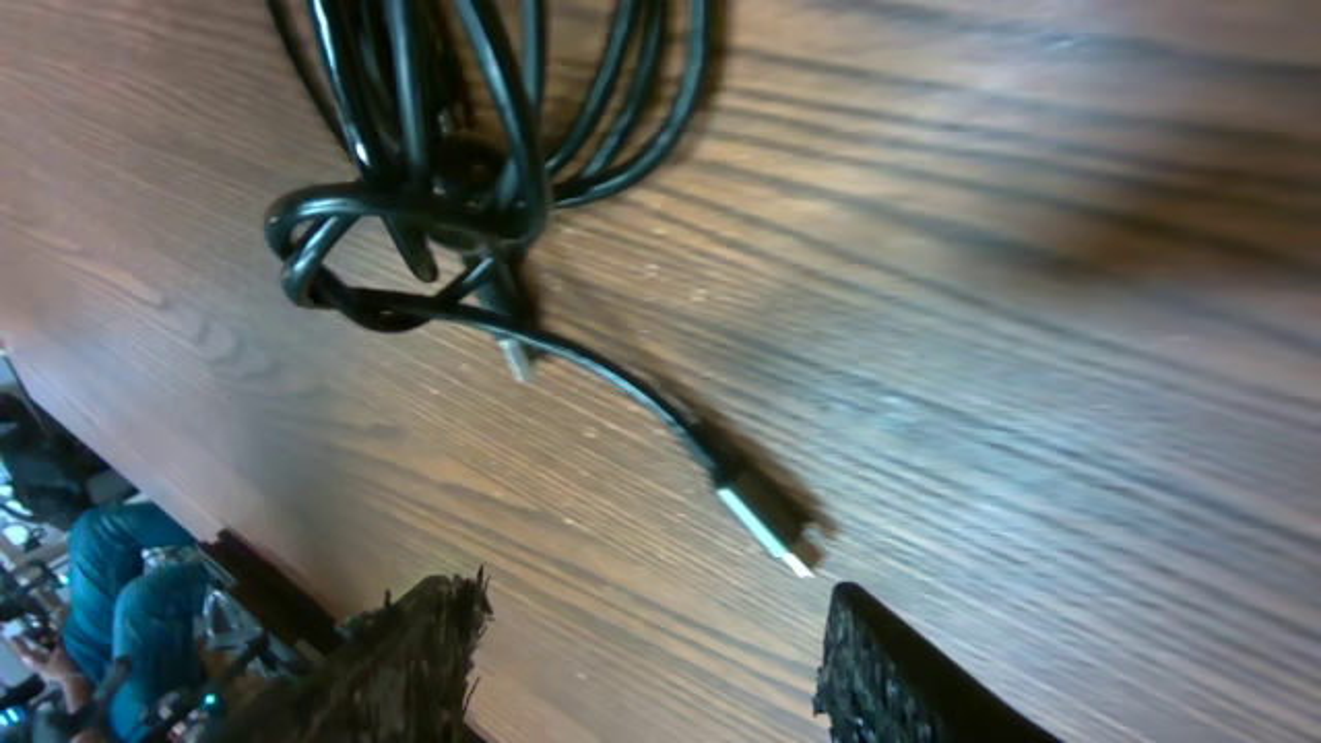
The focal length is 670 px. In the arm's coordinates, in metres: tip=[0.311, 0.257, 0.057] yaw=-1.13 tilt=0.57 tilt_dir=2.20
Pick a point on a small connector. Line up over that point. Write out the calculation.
Small connector: pixel (772, 517)
Where the gripper would land: (821, 402)
Gap right in the picture ≈ -0.006 m
Gap up in the picture ≈ -0.032 m
Picture right, in the arm's axes = (cos(yaw), sin(yaw)) = (cos(-1.13), sin(-1.13)) = (0.427, -0.904)
Picture up, in the arm's axes = (-sin(yaw), cos(yaw)) = (0.904, 0.427)
Move = gap right · picture right + gap up · picture up = -0.006 · (0.427, -0.904) + (-0.032) · (0.904, 0.427) = (-0.031, -0.008) m
New position = tip + move = (0.311, 0.257) + (-0.031, -0.008) = (0.280, 0.249) m
Distance to move = √((-0.031)² + (-0.008)²) = 0.032 m
Lined up already (within 0.02 m)? 0.032 ≥ 0.02, so no
